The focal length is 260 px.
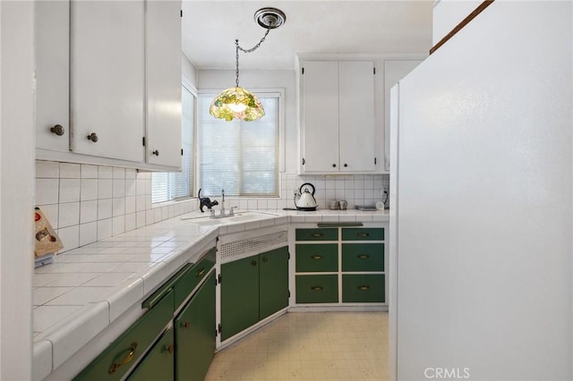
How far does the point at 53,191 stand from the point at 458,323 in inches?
60.3

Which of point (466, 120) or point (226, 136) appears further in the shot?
point (226, 136)

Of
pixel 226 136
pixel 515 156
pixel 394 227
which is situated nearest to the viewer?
pixel 515 156

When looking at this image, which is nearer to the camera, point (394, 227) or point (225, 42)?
point (394, 227)

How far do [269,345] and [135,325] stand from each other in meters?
1.39

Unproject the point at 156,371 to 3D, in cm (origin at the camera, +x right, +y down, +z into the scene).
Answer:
(-46, 63, 90)

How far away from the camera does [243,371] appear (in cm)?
164

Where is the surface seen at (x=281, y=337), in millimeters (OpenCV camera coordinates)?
(-38, 1147, 2012)

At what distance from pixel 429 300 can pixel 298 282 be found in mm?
1758

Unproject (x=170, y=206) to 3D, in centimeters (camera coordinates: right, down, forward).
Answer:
(-99, 13, 221)

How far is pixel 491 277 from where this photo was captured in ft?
1.73

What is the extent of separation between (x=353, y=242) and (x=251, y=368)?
4.27 feet

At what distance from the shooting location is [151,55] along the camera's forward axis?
1.32 metres

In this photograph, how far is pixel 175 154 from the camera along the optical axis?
1647 mm

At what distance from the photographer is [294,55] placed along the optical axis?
2.61 m

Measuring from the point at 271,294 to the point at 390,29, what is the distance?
248cm

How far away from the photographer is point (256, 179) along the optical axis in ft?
9.70

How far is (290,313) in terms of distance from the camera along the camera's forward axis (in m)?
2.39

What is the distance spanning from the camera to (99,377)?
640 mm

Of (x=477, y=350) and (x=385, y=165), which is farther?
(x=385, y=165)

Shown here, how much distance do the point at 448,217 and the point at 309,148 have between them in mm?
2033

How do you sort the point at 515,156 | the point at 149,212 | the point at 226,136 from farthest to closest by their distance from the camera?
1. the point at 226,136
2. the point at 149,212
3. the point at 515,156

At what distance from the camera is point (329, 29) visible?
7.14 ft
